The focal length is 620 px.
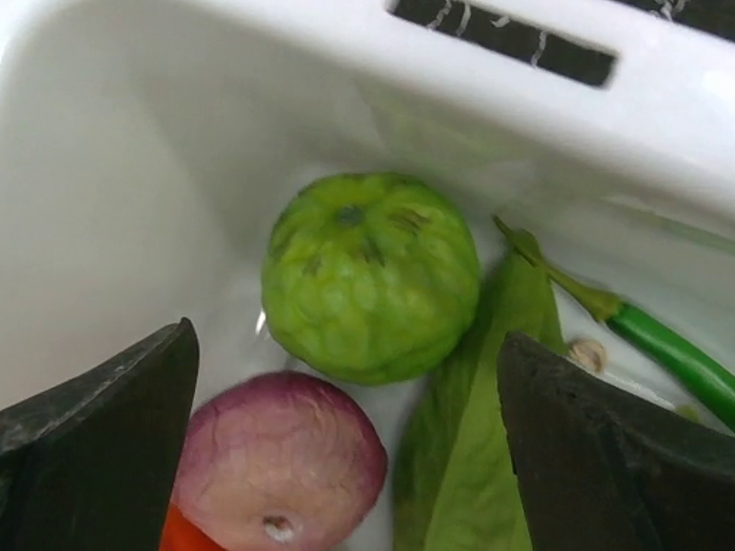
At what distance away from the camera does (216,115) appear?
173 mm

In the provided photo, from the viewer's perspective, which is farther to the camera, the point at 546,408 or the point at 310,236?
the point at 310,236

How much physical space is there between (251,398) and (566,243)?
0.389 feet

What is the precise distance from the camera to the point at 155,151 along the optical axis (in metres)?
0.17

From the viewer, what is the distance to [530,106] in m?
0.10

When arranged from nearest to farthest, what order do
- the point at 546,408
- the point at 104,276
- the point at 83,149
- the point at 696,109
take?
the point at 696,109 → the point at 546,408 → the point at 83,149 → the point at 104,276

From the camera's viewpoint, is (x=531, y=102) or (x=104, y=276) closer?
(x=531, y=102)

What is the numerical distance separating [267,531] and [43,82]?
15.3 cm

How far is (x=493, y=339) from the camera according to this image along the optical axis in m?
0.21

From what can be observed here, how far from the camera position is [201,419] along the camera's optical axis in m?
0.21

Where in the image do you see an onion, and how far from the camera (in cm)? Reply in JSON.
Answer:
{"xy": [279, 464], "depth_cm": 19.7}

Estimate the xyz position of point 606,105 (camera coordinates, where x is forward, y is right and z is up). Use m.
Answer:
(0.092, 0.035, 0.025)

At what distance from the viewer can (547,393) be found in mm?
112

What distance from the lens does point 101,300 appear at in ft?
0.61

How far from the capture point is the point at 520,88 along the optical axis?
96 millimetres

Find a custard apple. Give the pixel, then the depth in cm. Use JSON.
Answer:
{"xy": [372, 277], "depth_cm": 18.1}

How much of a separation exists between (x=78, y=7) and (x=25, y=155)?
0.04 metres

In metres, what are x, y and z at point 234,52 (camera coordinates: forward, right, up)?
(0.124, -0.027, 0.045)

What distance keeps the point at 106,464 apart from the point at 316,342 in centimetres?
9.5
